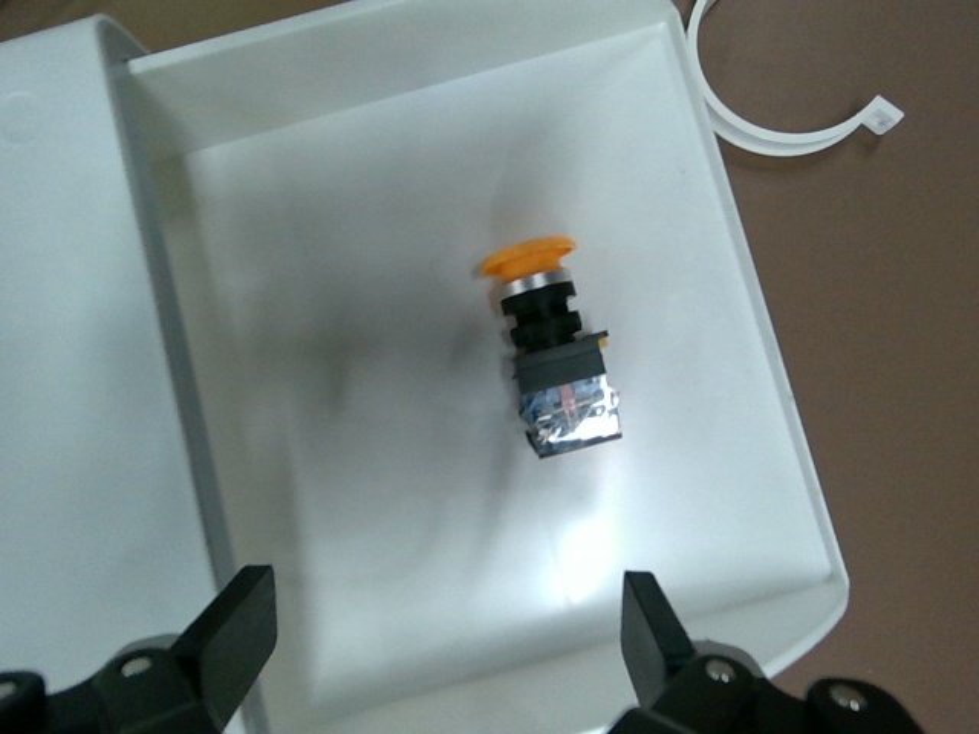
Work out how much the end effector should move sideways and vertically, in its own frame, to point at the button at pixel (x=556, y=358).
3.5 centimeters to the right, then 5.6 centimeters up

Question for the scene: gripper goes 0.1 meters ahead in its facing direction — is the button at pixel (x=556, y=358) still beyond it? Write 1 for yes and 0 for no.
0

